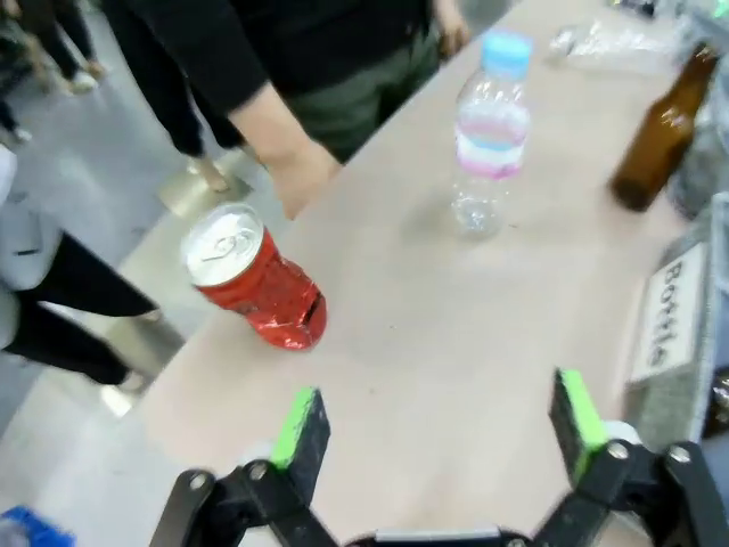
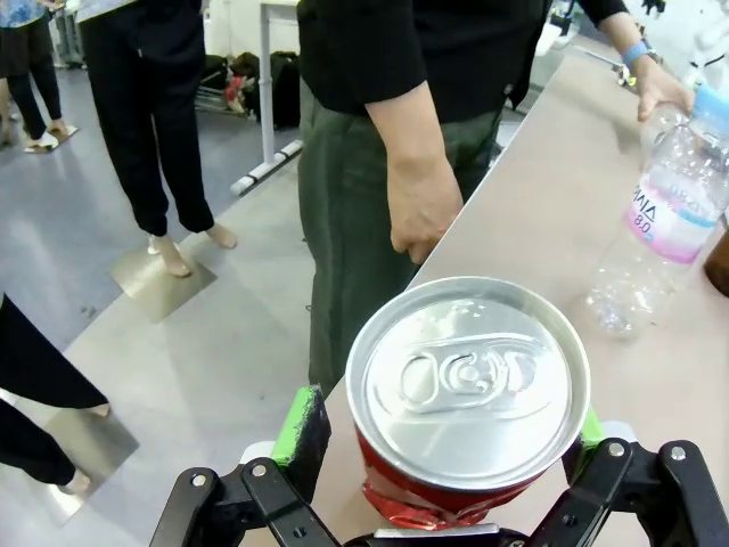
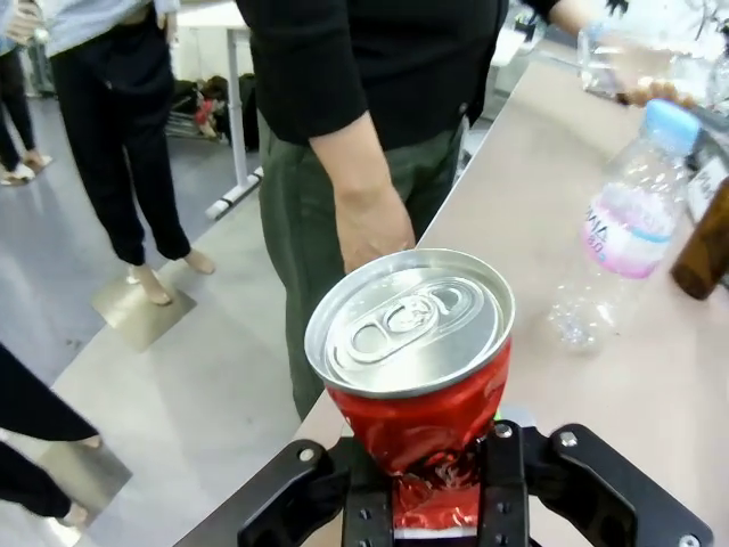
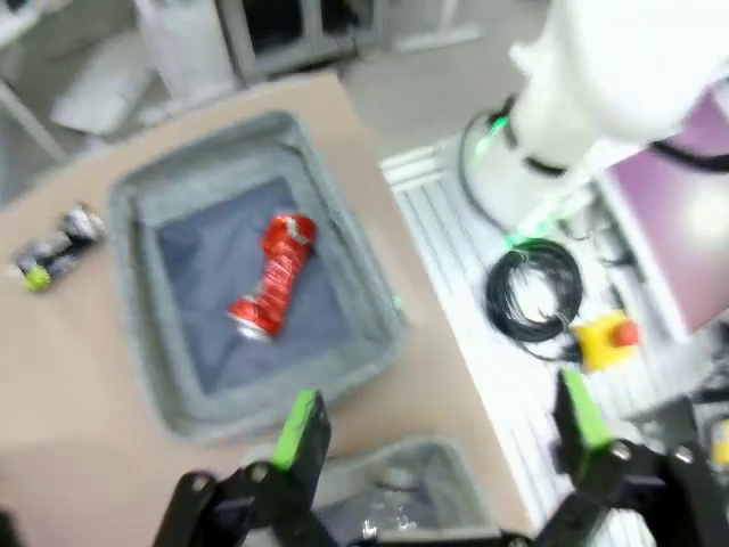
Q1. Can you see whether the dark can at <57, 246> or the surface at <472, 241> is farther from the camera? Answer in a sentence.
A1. That's the surface at <472, 241>.

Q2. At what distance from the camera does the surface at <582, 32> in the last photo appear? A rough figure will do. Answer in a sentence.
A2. It's about 27 cm away.

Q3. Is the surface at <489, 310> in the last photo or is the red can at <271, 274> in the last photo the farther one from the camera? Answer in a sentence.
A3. That would be the surface at <489, 310> in the last photo.

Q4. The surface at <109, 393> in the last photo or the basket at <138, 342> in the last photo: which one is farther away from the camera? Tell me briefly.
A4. Looks like the surface at <109, 393> in the last photo.

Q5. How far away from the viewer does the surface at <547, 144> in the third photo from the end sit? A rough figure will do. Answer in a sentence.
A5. I'd say 43 cm.

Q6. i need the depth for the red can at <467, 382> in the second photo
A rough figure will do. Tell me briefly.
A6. 8 cm, roughly.

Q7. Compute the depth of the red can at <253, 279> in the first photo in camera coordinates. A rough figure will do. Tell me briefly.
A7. Depth: 21 cm.

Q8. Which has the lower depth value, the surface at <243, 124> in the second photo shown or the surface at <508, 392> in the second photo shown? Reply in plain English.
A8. The surface at <508, 392> in the second photo shown, it seems.

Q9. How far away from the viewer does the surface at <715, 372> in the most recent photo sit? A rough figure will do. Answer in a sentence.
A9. It's about 55 cm away.

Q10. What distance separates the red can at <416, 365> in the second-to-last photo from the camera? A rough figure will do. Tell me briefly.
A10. Estimated at 9 cm.

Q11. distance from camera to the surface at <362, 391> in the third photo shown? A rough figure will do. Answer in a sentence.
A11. I'd say 8 cm.

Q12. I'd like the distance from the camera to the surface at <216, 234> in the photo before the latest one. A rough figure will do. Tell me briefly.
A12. About 166 cm.

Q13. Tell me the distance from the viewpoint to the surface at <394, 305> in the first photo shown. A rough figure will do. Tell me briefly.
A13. About 32 cm from the camera.

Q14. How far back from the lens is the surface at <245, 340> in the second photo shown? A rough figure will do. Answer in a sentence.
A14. The camera is 124 cm from the surface at <245, 340> in the second photo shown.

